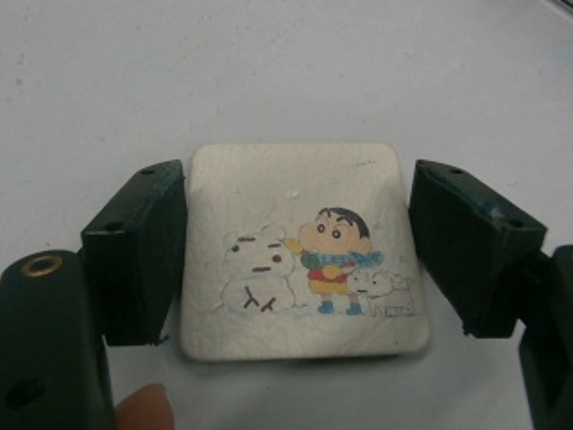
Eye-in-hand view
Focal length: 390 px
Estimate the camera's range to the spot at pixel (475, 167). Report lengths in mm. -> Roughly 117 mm.
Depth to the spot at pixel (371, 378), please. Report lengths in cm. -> About 9.2 cm.
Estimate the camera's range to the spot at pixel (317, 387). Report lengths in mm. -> Somewhere near 91 mm.
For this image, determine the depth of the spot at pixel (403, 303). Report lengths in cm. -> Close to 9.1 cm.
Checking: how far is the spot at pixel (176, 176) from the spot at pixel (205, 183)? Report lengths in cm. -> About 1.0 cm, straight-line.
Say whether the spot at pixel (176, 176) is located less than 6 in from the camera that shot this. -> Yes
